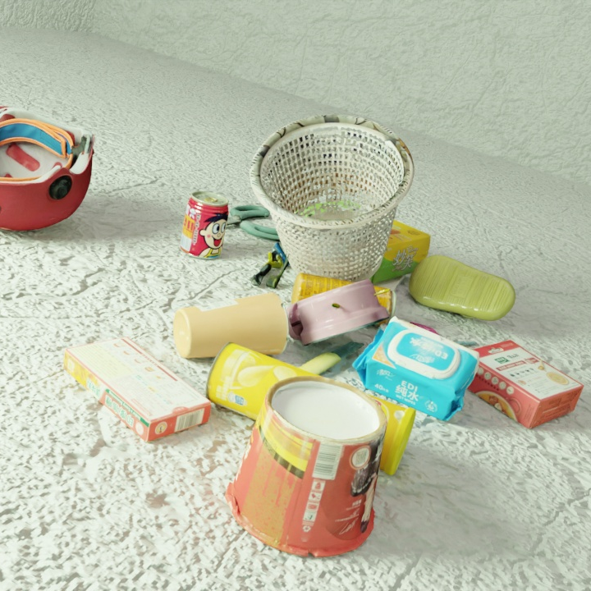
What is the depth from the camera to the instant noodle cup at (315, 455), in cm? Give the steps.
Edge pixels: (306, 376), (306, 555)
True size across the view ~ 16.0 cm
Apparent size = 555 - 376 = 179 px
Focal length ~ 750 px
Depth = focal length * true size / apparent size = 750 * 16.0 / 179 = 67.0 cm
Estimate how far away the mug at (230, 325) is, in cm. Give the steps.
Edge pixels: (172, 328), (287, 322)
True size across the view ~ 13.9 cm
Apparent size = sqrt((287 - 172)**2 + (328 - 322)**2) = 115 px
Depth = focal length * true size / apparent size = 750 * 13.9 / 115 = 90.7 cm
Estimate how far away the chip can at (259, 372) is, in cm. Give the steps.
Edge pixels: (212, 365), (406, 444)
True size across the view ~ 21.9 cm
Apparent size = sqrt((406 - 212)**2 + (444 - 365)**2) = 209 px
Depth = focal length * true size / apparent size = 750 * 21.9 / 209 = 78.6 cm
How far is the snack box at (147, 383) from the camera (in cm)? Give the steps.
Edge pixels: (79, 345), (188, 429)
True size across the view ~ 14.2 cm
Apparent size = sqrt((188 - 79)**2 + (429 - 345)**2) = 138 px
Depth = focal length * true size / apparent size = 750 * 14.2 / 138 = 77.2 cm
